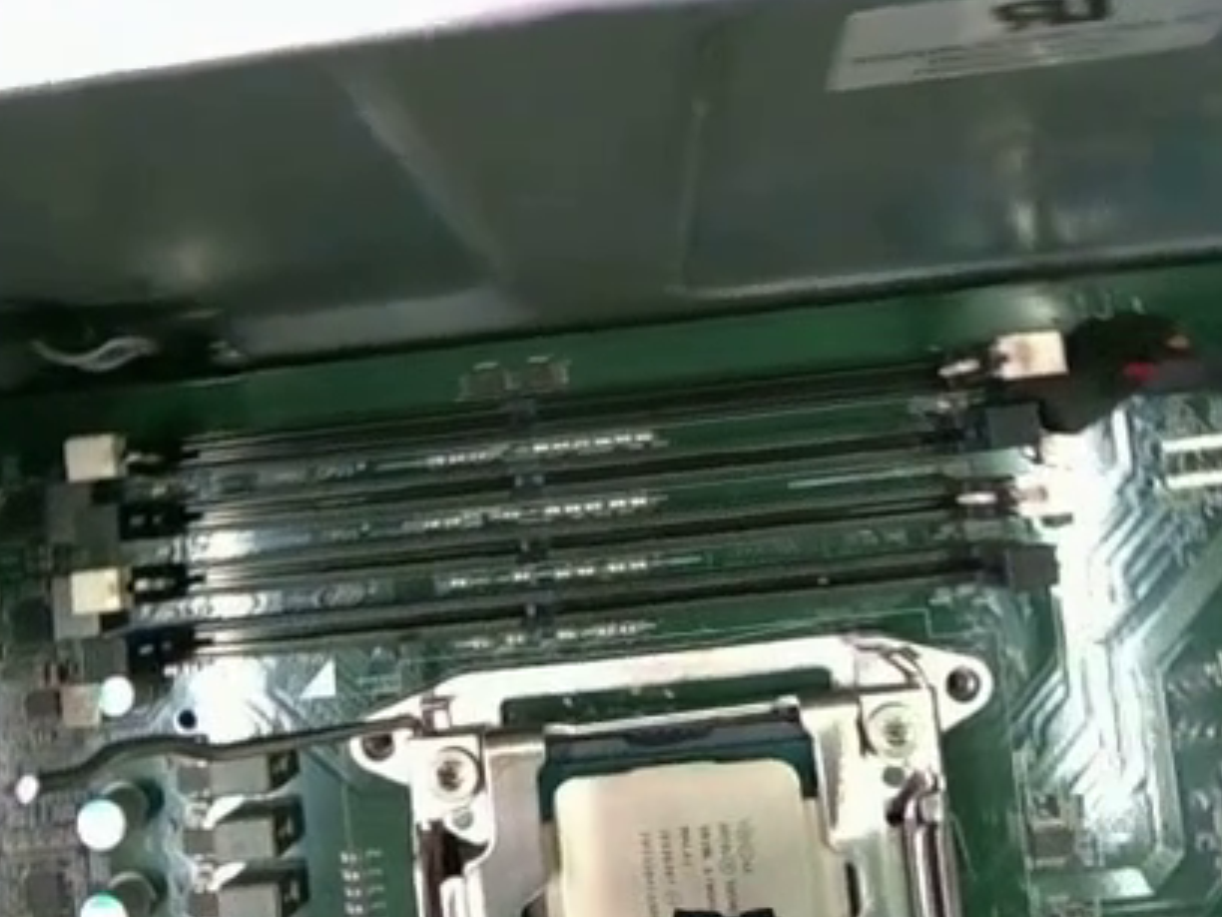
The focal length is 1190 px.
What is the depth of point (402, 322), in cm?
18.6
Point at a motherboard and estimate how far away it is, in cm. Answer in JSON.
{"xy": [43, 660], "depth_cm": 19.8}
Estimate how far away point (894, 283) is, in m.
0.183
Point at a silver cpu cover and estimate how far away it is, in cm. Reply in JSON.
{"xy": [600, 795], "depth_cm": 18.2}
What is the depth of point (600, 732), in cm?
18.5
